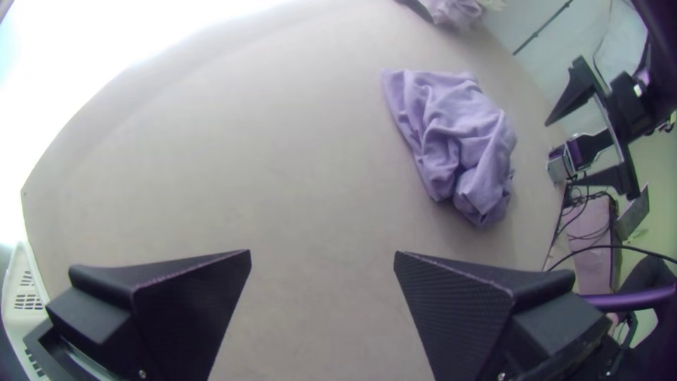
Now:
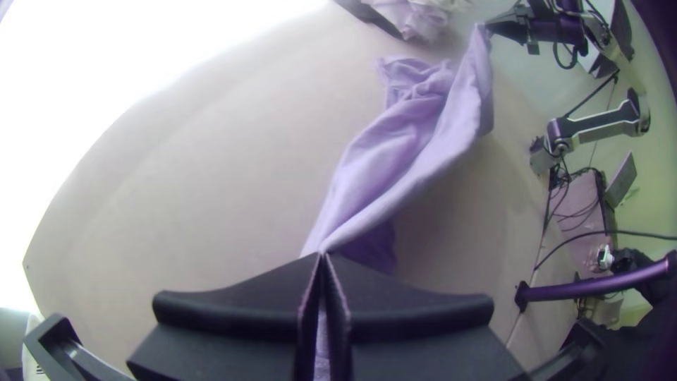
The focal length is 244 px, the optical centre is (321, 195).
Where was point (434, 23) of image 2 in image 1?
[466, 13]
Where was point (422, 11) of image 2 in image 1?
[455, 0]
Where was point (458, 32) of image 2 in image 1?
[489, 28]
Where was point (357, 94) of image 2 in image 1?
[381, 62]
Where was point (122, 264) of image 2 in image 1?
[115, 194]
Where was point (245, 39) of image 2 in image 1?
[276, 1]
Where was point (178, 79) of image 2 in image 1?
[204, 28]
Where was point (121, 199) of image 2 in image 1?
[128, 131]
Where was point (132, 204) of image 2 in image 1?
[138, 136]
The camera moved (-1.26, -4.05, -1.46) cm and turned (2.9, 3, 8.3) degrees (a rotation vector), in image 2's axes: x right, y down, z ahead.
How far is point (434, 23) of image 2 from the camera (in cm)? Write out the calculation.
Same point in image 1: (466, 13)
Lens distortion: too large to triangulate
Estimated depth: about 41.1 cm
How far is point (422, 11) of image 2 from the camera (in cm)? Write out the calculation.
Same point in image 1: (455, 0)
Lens distortion: too large to triangulate
Estimated depth: about 39.1 cm
